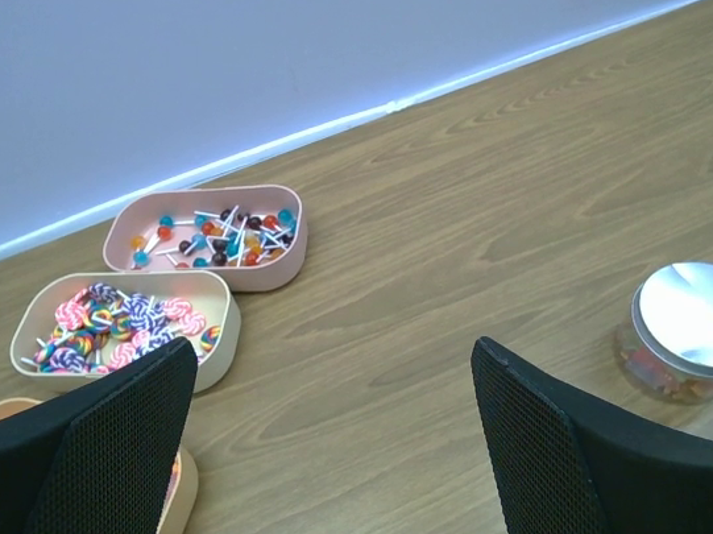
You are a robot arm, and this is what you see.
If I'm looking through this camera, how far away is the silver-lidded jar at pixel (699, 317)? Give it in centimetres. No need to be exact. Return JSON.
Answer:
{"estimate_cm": 34}
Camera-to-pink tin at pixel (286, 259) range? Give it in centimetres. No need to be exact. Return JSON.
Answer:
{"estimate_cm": 46}
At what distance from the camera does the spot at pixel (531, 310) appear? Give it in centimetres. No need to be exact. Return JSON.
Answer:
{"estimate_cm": 43}
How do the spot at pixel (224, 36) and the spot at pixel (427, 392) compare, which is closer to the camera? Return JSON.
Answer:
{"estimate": "spot at pixel (427, 392)"}
